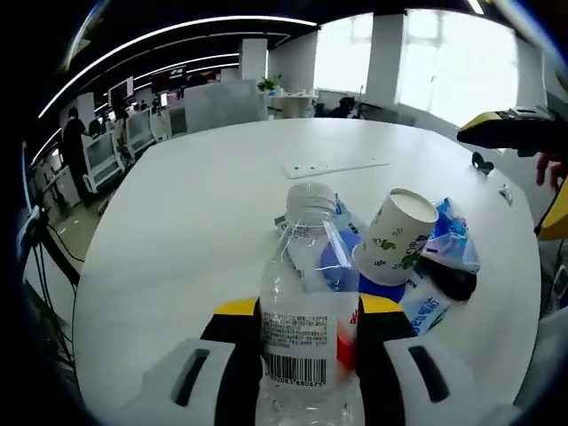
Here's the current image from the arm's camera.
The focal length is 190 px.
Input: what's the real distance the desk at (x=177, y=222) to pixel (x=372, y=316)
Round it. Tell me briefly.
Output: Roughly 28 centimeters.
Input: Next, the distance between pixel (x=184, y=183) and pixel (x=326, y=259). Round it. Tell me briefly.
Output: 37 centimeters
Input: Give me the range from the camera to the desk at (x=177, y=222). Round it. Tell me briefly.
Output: 24 centimeters or so.
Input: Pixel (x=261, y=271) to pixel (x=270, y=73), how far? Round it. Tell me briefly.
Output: It's about 615 centimeters.
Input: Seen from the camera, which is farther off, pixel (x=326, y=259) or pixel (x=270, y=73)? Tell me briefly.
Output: Farther: pixel (x=270, y=73)
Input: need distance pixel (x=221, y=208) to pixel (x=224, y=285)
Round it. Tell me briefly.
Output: Best guess: 14 centimeters.
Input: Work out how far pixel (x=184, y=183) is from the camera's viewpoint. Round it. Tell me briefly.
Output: Pixel (x=184, y=183) sits about 33 centimeters away.
